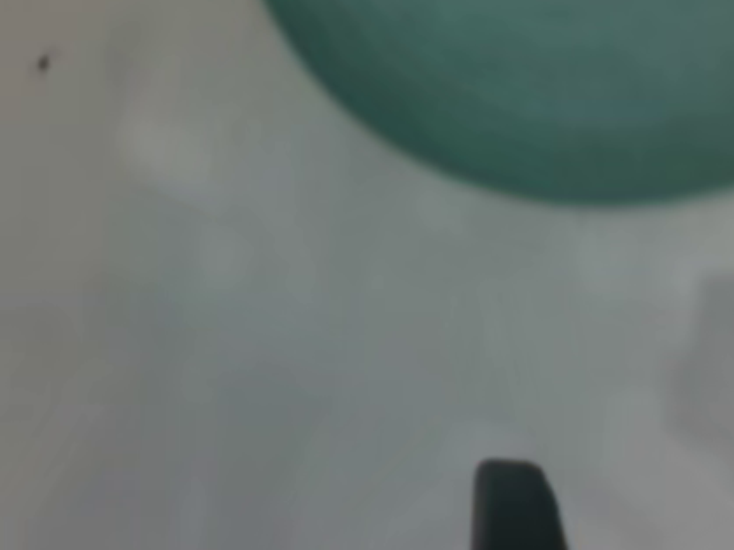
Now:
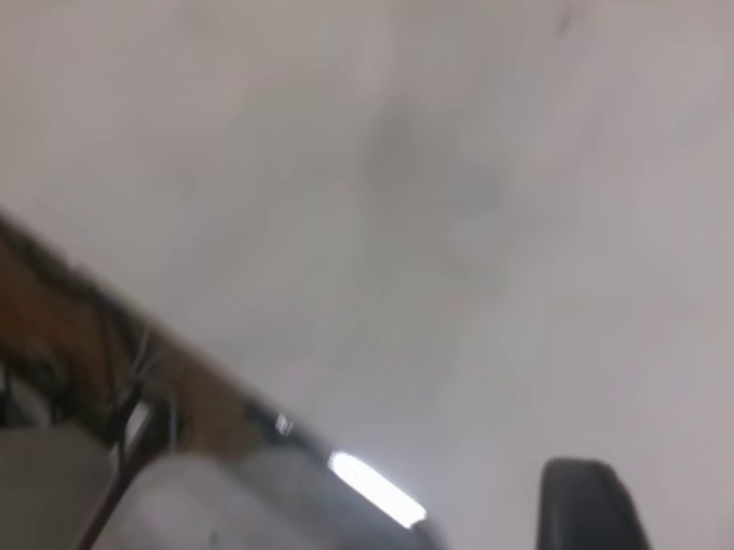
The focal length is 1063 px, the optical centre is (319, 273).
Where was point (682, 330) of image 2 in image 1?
[328, 406]
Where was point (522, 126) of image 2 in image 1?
[37, 213]
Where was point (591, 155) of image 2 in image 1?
[128, 216]
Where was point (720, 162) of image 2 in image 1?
[276, 161]
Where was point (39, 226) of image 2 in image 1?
out of view
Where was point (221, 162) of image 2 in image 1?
out of view
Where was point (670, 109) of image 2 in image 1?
[189, 116]
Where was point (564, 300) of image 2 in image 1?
[180, 423]
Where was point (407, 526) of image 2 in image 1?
out of view
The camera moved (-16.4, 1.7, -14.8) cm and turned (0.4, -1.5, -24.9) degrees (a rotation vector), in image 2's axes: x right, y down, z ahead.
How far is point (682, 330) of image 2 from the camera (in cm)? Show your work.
Same point in image 1: (328, 406)
Lens distortion: small
Corrected for the turn = (328, 406) rotated by (-0.4, 1.5, 24.9) degrees = (297, 411)
Shift in x = 297 - 682 = -385 px
Pixels from centre = 297 - 319 = -22 px
Depth = (focal length · move right - pixels from centre · move ahead) / shift = (1063 · (-16.4) - (-22) · (-14.8)) / (-385) = (-17433.2 - 325.6) / (-385) = -17758.8 / (-385) = 46.1 cm
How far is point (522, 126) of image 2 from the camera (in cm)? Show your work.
Same point in image 1: (37, 213)
Lens distortion: small
Corrected for the turn = (37, 213) rotated by (-0.4, 1.5, 24.9) degrees = (115, 114)
Shift in x = 115 - 522 = -407 px
Pixels from centre = 115 - 319 = -204 px
Depth = (focal length · move right - pixels from centre · move ahead) / shift = (1063 · (-16.4) - (-204) · (-14.8)) / (-407) = (-17433.2 - 3019.2) / (-407) = -20452.4 / (-407) = 50.3 cm
